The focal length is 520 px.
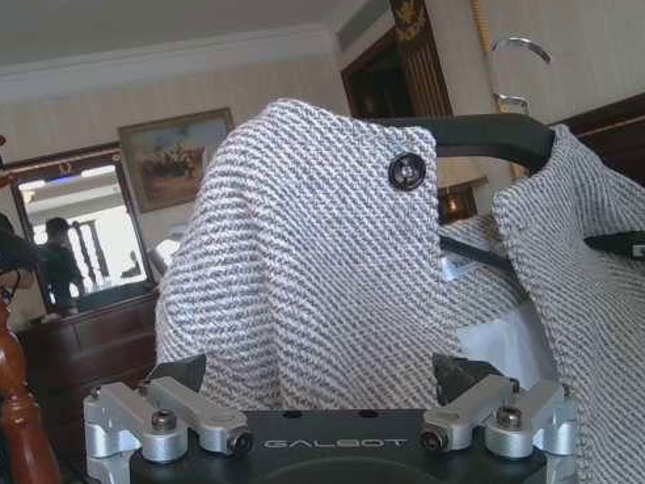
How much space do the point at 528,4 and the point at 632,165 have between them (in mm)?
887

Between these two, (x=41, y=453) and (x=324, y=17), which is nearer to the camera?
(x=41, y=453)

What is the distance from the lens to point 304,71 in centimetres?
404.3

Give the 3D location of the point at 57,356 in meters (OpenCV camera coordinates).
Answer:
(-1.519, 0.654, 2.857)

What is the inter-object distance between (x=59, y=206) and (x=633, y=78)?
3.195 meters

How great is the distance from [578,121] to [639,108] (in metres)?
0.262

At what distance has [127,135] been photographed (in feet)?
11.491

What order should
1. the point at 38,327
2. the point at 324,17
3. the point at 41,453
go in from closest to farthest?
the point at 41,453
the point at 38,327
the point at 324,17

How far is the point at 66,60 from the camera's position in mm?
3360

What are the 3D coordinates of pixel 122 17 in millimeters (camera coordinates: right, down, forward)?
(-1196, -1343, 3024)

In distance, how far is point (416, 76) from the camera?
3.254 meters

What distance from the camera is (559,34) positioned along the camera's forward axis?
7.609ft

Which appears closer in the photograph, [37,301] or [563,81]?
[563,81]

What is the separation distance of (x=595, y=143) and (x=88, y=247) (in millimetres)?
2952

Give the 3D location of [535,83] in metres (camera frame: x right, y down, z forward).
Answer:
(1.003, -0.749, 2.498)

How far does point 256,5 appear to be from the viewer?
342.5 centimetres

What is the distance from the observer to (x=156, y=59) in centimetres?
361.4

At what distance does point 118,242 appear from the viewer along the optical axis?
3416 mm

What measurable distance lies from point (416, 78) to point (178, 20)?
5.121 feet

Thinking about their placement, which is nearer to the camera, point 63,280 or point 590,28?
point 590,28

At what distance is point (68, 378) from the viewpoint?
2875 millimetres

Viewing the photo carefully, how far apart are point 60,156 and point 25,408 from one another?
2.579 metres

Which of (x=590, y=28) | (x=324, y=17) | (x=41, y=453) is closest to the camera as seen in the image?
(x=41, y=453)
